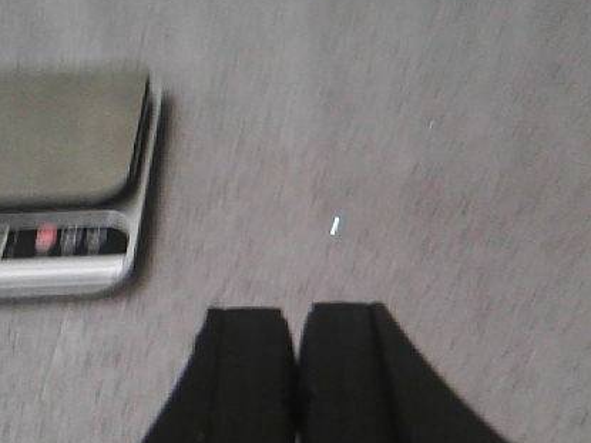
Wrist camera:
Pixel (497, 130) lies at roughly 498 mm from the camera.
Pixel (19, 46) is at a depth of 592 mm.
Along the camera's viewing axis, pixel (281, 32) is 599 mm out.
